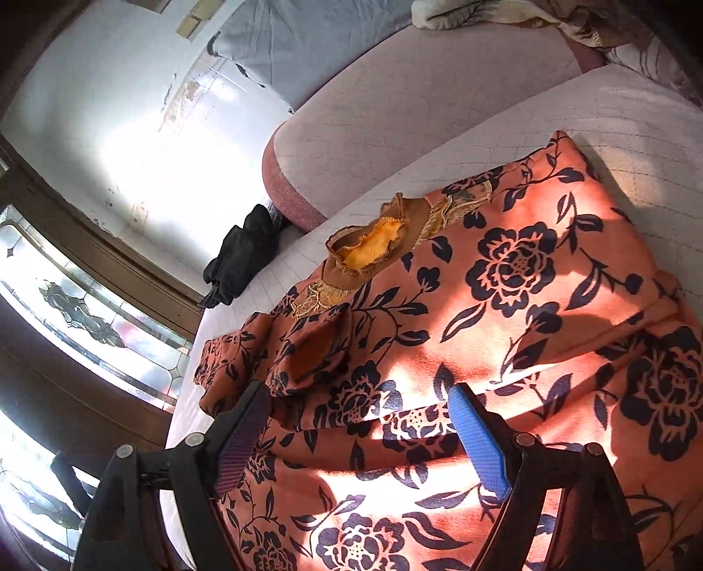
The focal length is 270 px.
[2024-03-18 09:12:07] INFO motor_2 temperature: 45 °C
**Tell me the distance between the camera and the garment located at (519, 281).**
Estimated at 6.1in.

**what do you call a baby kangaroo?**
a baby kangaroo is called a joey.

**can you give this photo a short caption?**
floral garment on a sunlit couch

**Estimate the camera's range to pixel (148, 312).**
About 37.9in from the camera.

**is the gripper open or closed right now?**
the gripper is open.

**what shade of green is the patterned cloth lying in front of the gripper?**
it's not green, it's orange

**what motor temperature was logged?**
the logged motor temperature was 45 °C.

